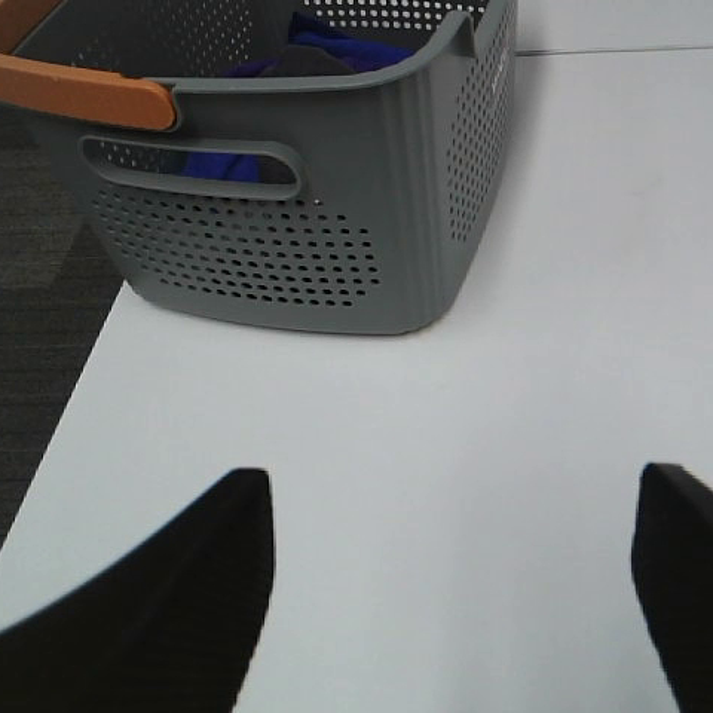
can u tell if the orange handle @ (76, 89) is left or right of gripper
Left for the orange handle @ (76, 89).

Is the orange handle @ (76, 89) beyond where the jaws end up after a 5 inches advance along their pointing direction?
yes

